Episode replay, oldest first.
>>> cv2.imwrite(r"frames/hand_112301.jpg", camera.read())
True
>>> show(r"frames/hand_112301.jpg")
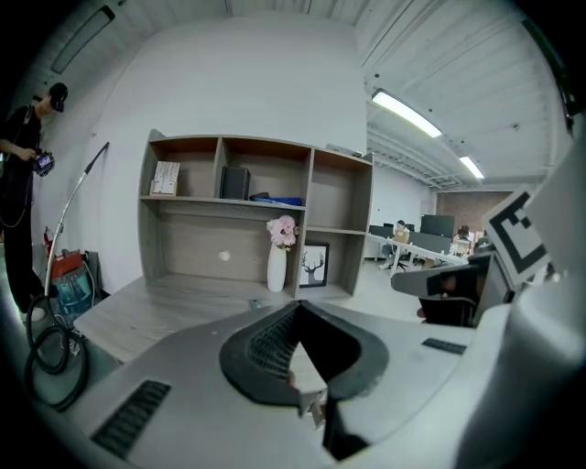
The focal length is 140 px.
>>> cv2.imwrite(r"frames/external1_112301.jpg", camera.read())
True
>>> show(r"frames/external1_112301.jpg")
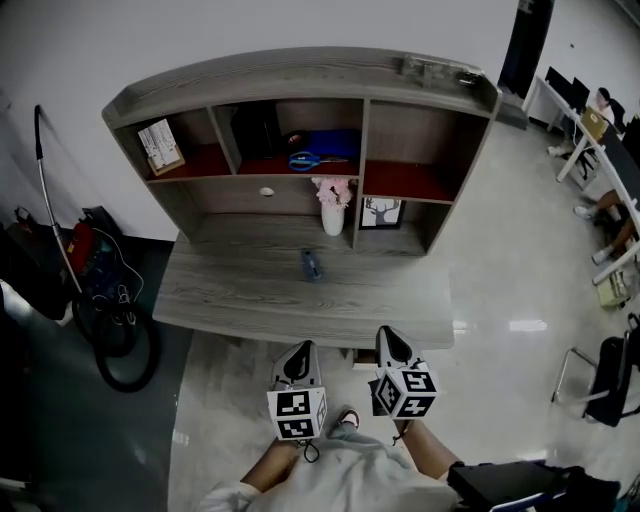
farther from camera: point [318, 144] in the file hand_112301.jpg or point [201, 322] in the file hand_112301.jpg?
point [318, 144] in the file hand_112301.jpg
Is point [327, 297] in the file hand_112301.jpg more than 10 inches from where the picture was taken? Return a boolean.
True
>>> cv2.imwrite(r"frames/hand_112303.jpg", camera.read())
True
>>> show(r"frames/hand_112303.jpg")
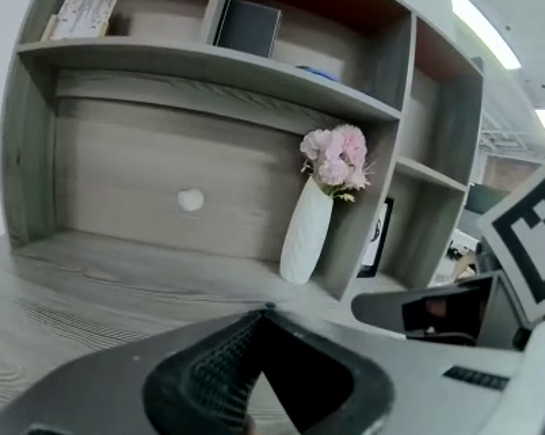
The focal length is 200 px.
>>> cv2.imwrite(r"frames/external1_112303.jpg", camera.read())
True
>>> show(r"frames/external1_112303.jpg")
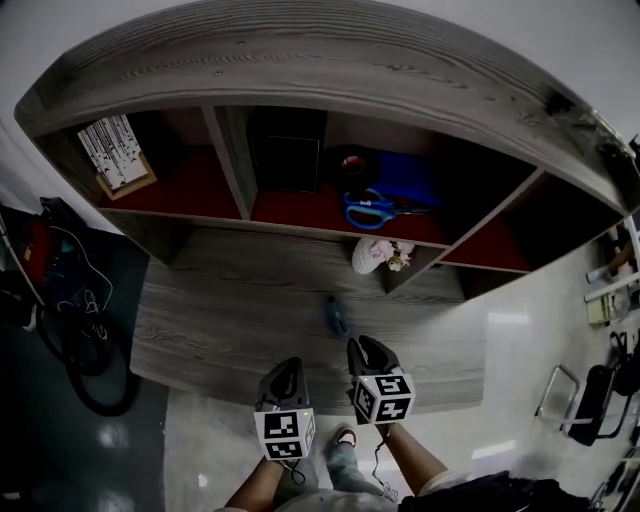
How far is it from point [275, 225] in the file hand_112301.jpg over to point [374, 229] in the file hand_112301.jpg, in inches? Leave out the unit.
129.4
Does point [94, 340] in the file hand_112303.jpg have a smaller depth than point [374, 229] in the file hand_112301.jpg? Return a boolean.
True
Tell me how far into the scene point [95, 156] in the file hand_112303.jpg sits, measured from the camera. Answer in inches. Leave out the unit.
12.0
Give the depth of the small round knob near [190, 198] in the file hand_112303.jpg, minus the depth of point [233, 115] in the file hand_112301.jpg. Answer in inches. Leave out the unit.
-3.7
